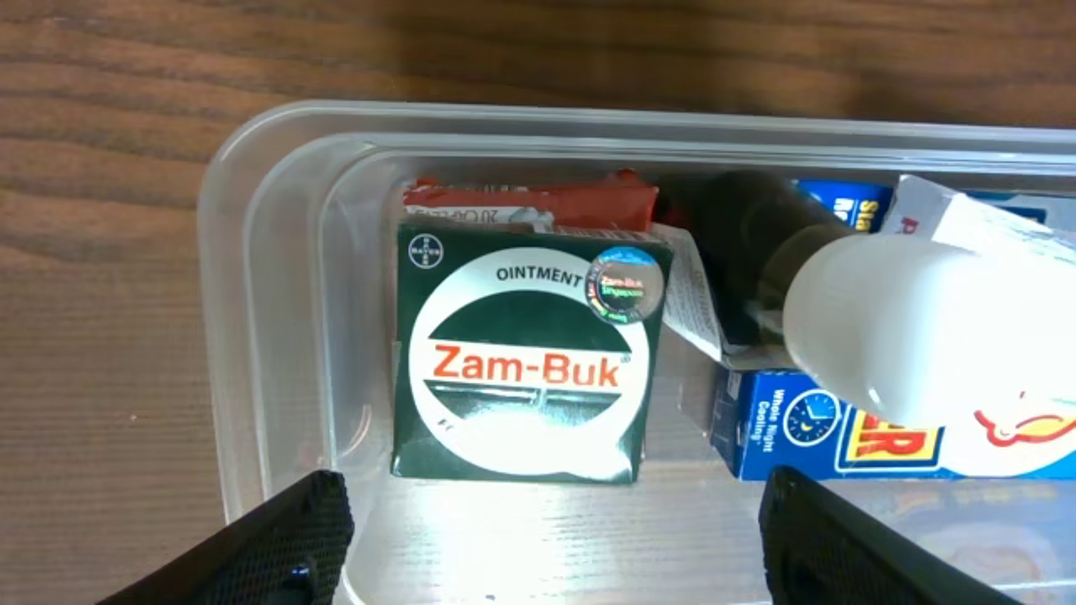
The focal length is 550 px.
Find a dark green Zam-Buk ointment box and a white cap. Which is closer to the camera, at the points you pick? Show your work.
Dark green Zam-Buk ointment box: pixel (528, 308), depth ≈ 12.5 cm
White cap: pixel (917, 333), depth ≈ 7.9 cm
Compare the depths: 7.9 < 12.5
Answer: white cap
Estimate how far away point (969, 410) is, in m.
0.082
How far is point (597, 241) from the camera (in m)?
0.125
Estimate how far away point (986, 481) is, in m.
0.206
